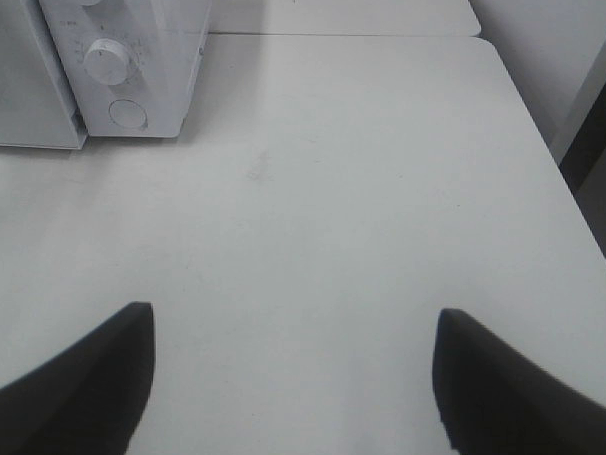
> Report the depth value at the microwave at pixel 145,59. Use centimeters. Number only.
44.8
> Distance from camera to pixel 358,445: does it exceed 20 cm? True or false?
true
> How far would I have to move to get from pixel 358,445 to pixel 486,75 in a straight line? Use centimeters. Number only.
48.2
> Can you tell how far pixel 341,50 is from the camera? Use centimeters. Number only.
65.6
